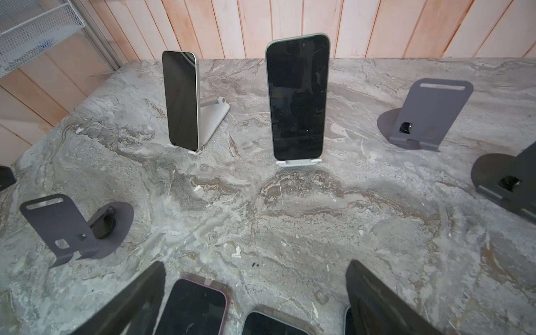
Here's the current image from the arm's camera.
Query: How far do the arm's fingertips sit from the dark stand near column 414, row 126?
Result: 29.0cm
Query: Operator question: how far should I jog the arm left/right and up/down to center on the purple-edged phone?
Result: left: 6.5cm, then down: 14.3cm
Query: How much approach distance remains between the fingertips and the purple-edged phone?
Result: 5.5cm
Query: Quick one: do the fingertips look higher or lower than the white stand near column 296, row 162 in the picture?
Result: lower
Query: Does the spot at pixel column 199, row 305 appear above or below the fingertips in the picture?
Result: below
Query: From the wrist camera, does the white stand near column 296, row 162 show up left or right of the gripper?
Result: right
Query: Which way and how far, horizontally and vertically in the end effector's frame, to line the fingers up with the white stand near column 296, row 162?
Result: right: 6.7cm, then down: 3.9cm
